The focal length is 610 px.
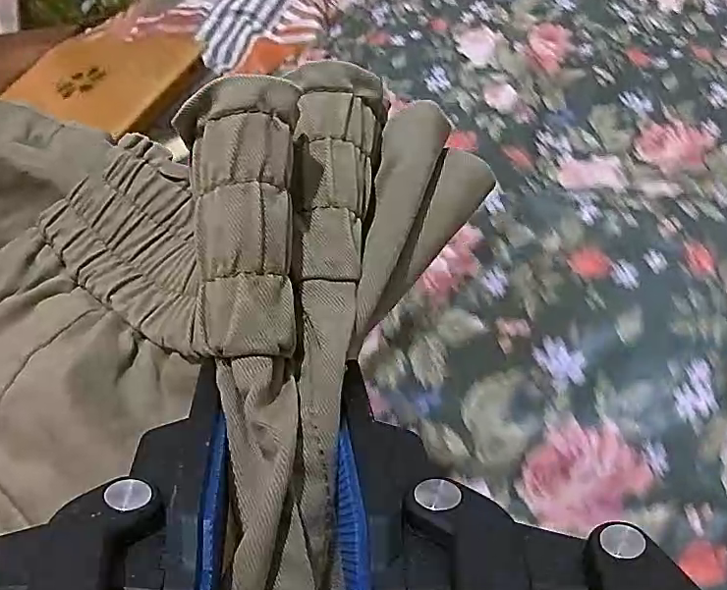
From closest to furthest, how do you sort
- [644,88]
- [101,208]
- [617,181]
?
[101,208]
[617,181]
[644,88]

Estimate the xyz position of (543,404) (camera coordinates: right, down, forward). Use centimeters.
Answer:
(8.9, 5.5, 28.8)

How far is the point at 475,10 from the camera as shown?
0.545 m

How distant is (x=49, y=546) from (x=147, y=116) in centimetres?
72.2

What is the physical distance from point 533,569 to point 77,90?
33.93 inches

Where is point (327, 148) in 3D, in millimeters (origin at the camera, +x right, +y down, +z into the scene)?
(-8, -32, 131)

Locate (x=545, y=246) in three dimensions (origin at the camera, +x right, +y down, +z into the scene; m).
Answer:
(0.104, -0.025, 0.334)

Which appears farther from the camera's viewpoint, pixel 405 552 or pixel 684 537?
pixel 684 537

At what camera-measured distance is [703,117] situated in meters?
0.405

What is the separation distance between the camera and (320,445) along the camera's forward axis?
0.358 feet

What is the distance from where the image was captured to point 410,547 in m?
0.075

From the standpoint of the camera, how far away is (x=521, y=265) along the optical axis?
0.335 m

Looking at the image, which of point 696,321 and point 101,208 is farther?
point 696,321

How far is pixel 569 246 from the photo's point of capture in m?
0.327

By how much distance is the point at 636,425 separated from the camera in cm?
27.1

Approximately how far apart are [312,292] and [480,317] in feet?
0.736

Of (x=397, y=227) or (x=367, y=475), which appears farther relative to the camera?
(x=397, y=227)

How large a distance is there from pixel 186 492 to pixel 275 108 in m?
0.082

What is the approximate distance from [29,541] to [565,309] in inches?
11.14

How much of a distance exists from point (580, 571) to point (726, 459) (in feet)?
0.780

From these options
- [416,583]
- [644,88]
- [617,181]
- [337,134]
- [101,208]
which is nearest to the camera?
[416,583]

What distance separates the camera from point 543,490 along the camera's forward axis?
0.273 metres

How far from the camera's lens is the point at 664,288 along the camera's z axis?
0.293 meters
